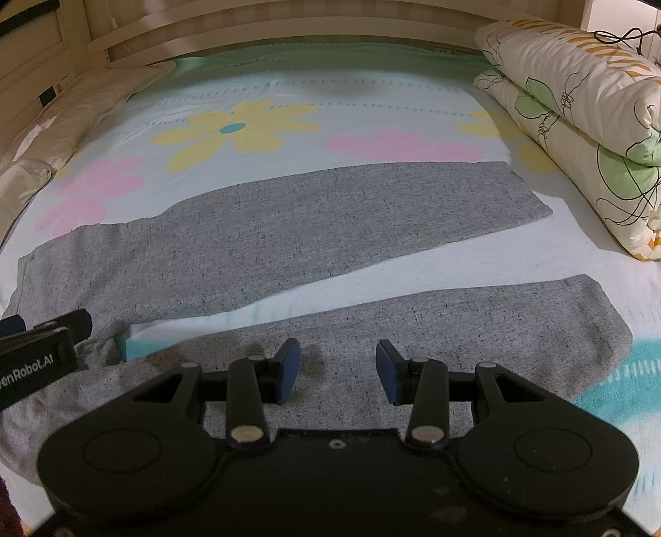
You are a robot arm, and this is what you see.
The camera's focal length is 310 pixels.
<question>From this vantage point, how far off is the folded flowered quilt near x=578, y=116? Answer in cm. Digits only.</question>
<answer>33.2</answer>
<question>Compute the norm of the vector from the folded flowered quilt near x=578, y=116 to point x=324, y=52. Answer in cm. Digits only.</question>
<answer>74.9</answer>
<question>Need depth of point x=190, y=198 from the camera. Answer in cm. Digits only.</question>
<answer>38.8</answer>
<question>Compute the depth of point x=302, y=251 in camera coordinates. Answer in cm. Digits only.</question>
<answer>33.4</answer>
